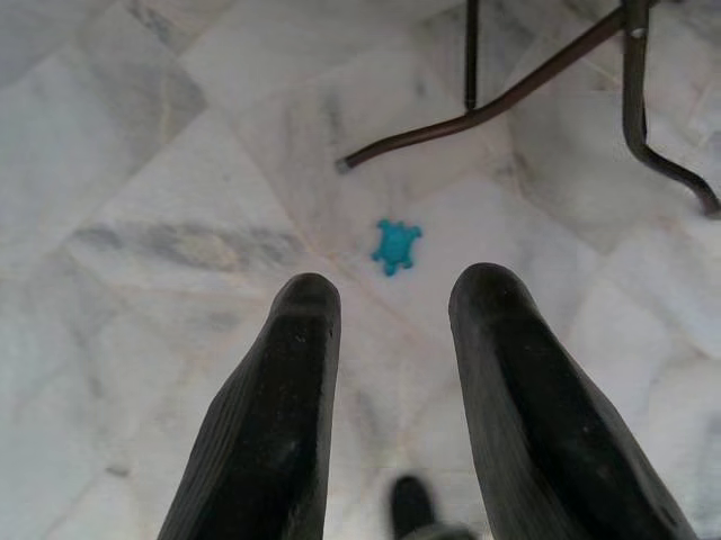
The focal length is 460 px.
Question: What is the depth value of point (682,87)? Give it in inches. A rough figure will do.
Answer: 33 in

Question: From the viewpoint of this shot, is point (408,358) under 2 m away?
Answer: yes

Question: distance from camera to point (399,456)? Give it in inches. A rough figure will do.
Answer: 26 in

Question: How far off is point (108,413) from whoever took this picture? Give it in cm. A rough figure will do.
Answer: 67 cm

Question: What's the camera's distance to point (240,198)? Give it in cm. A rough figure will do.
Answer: 77 cm

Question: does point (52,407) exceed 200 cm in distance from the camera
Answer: no

